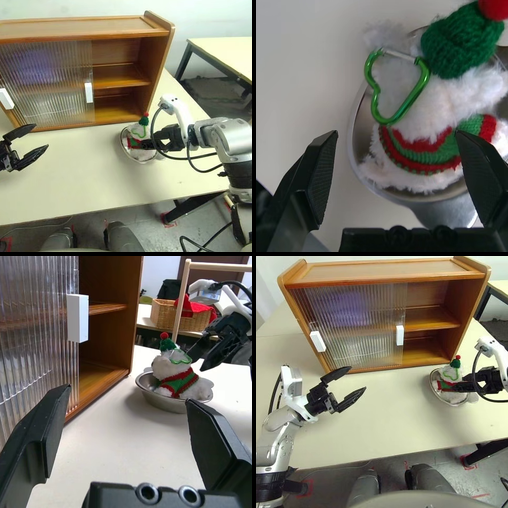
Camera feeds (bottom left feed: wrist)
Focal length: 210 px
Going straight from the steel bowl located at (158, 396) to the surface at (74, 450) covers 7 inches.
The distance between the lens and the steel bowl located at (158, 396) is 15 inches.
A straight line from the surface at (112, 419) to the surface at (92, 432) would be 2 inches long.
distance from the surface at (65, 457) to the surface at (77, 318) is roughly 7 inches
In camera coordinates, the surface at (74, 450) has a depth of 11 inches.
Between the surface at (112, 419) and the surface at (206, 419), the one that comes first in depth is the surface at (206, 419).
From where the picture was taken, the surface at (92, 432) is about 13 inches away.
